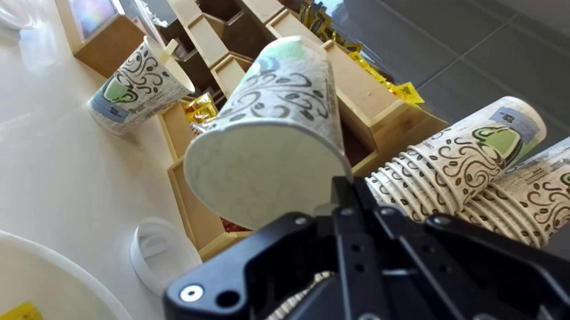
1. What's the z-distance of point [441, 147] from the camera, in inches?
13.5 inches
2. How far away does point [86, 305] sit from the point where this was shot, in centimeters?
22.3 centimeters
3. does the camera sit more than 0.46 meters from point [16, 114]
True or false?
False
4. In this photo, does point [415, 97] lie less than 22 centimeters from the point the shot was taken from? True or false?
False
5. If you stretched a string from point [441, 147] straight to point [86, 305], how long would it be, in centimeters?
34.1 centimeters
